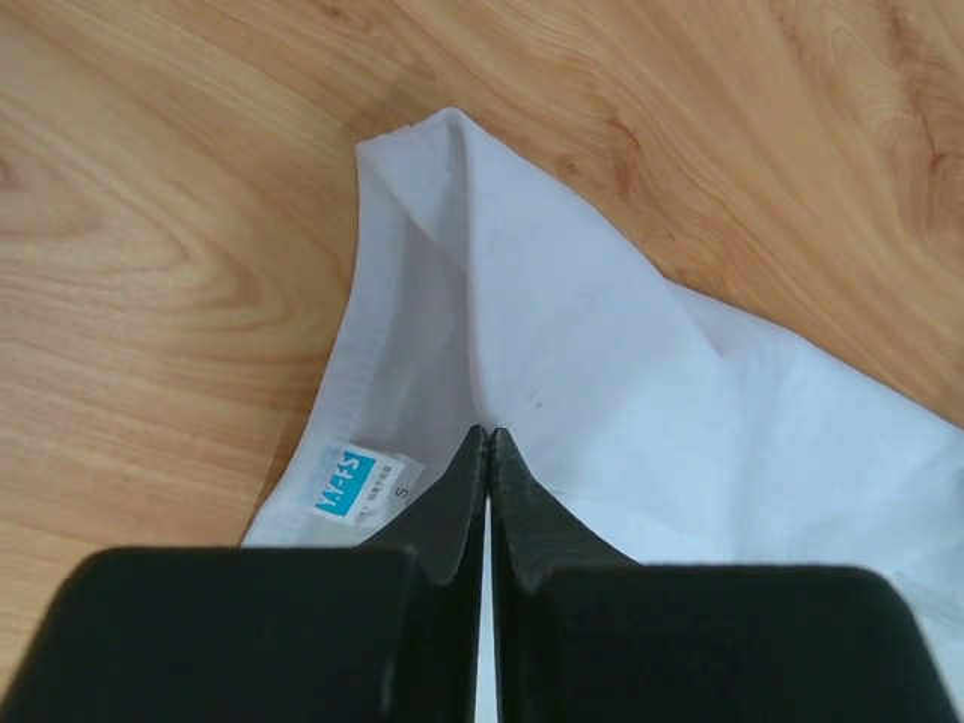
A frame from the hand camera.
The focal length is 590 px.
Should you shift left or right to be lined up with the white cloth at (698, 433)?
Right.
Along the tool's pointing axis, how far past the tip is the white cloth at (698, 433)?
About 0.035 m.
